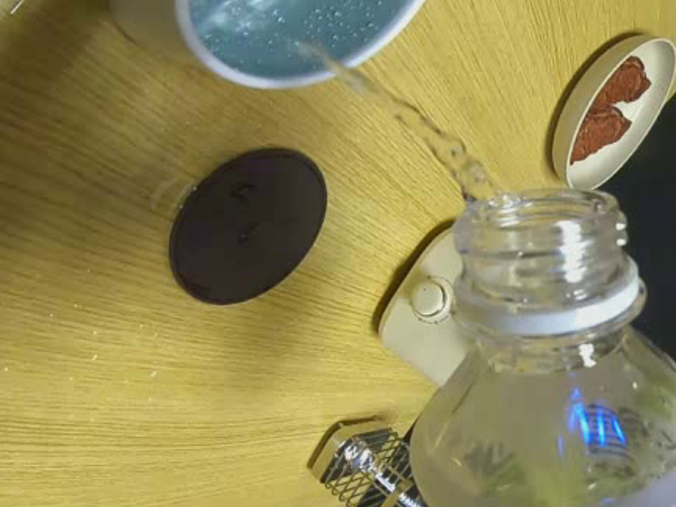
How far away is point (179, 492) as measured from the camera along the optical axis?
39.6cm

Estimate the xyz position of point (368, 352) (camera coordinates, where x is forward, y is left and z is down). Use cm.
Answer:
(48.5, -2.7, 10.7)

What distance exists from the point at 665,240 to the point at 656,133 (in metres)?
0.186

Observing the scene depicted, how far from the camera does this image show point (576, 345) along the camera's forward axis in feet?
0.230

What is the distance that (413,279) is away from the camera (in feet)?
1.261

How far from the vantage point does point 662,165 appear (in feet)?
1.843

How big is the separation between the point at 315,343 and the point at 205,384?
105mm

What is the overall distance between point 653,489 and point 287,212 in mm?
275

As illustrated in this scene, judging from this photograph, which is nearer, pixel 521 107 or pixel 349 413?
pixel 521 107

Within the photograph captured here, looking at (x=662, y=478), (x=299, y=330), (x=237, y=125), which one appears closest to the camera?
(x=662, y=478)

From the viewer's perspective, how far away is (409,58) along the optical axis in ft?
0.974

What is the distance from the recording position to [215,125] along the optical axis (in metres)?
0.254

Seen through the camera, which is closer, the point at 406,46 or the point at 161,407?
the point at 406,46

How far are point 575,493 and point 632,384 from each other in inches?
0.91

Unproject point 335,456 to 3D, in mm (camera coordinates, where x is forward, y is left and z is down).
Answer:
(468, 16, 217)

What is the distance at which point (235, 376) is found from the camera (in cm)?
37.9

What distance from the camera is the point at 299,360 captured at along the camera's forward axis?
423 millimetres

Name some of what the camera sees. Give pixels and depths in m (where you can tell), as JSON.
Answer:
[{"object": "dark round coaster", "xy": [249, 226], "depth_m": 0.301}, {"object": "wooden table", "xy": [44, 404]}, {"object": "clear plastic bottle", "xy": [567, 434]}]
